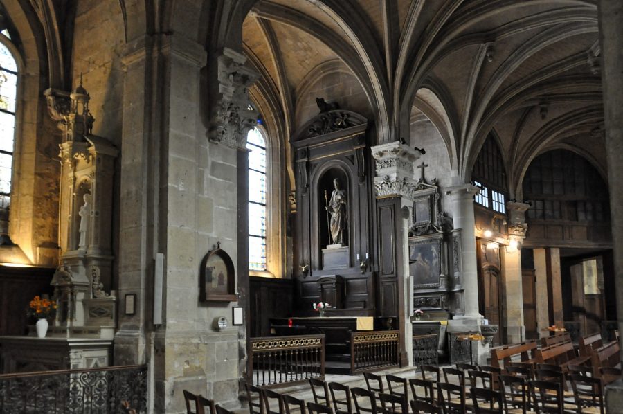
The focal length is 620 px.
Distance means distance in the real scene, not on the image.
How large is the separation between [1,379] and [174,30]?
18.7 feet

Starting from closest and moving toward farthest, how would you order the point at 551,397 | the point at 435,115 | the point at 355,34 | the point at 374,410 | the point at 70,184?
the point at 374,410 < the point at 551,397 < the point at 70,184 < the point at 355,34 < the point at 435,115

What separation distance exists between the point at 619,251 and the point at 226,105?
25.0ft

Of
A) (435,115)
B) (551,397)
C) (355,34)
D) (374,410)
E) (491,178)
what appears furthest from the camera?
(491,178)

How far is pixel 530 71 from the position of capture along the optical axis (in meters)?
19.5

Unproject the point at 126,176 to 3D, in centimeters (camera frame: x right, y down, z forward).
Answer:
(-292, -49, 975)

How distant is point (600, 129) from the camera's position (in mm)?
25281

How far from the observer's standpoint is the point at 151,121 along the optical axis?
9.62 metres

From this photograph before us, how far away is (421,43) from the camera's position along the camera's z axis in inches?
605

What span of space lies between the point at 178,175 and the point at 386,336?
7116mm

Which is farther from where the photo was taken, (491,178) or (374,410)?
(491,178)

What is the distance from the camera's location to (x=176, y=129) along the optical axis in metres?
9.61

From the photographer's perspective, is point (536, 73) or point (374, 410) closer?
point (374, 410)

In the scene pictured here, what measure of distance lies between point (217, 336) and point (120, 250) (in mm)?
2026

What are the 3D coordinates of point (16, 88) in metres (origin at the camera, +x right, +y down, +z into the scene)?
(-5.79, -2.33, 12.13)

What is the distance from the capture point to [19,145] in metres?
11.8

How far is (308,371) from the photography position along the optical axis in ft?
42.7

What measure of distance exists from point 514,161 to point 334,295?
38.7 feet

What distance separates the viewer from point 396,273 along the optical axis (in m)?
15.5

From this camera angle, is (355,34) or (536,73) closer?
(355,34)

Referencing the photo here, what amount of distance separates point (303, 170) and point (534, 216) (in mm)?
13229

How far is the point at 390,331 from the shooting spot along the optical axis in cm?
1459

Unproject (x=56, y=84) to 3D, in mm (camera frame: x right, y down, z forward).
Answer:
(-4893, -2357, 11859)
